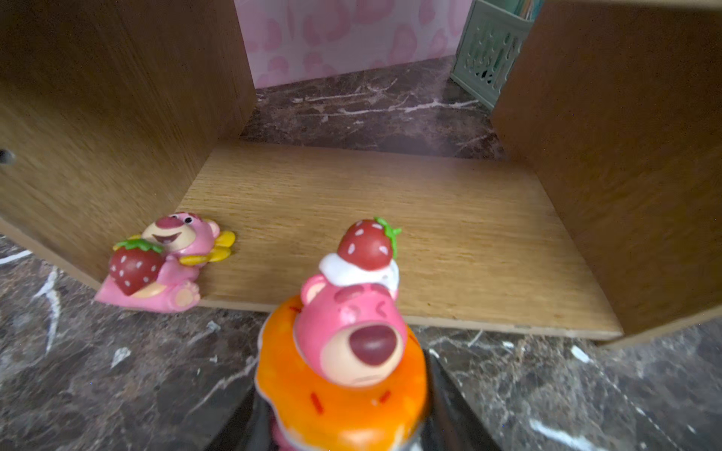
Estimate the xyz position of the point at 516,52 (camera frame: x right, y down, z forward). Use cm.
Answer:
(18.4, -18.2, 28.5)

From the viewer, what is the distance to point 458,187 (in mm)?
220

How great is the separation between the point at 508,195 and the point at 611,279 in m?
0.085

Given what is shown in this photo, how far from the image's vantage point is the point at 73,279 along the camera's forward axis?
17.9cm

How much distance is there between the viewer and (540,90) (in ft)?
0.761

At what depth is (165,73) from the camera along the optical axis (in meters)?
0.173

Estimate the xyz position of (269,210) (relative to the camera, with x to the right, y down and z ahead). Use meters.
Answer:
(-0.065, -0.010, 0.195)

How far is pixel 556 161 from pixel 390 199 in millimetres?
143

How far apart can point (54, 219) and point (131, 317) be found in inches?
3.21

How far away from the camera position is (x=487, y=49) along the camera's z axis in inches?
12.70

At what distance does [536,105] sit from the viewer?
0.777 feet

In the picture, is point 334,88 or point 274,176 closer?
point 274,176

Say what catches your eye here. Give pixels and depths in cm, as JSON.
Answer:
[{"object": "strawberry", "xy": [156, 262], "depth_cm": 12.5}]

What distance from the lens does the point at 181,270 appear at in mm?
136

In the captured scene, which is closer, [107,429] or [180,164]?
[107,429]

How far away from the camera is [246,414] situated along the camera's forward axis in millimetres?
73

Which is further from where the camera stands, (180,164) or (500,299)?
(180,164)

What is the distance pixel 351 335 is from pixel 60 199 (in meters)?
0.144
